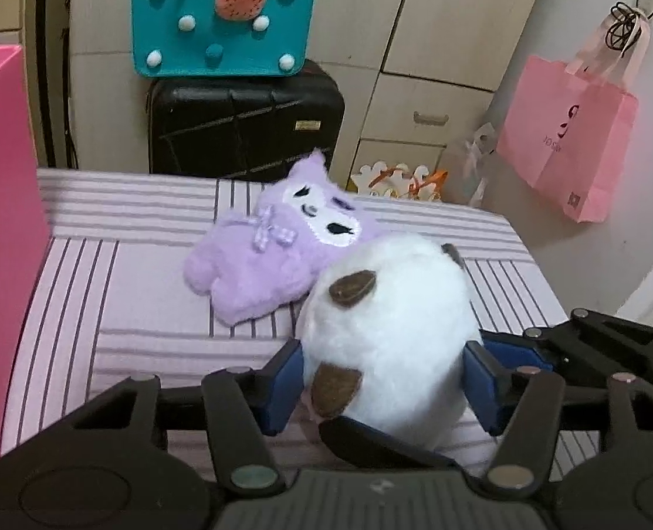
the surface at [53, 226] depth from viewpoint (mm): 217
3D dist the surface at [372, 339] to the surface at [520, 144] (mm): 857
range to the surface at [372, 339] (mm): 137
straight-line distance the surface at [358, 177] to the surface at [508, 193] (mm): 387
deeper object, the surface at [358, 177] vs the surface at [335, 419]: surface at [358, 177]
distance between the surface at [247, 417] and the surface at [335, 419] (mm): 54
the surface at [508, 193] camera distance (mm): 999
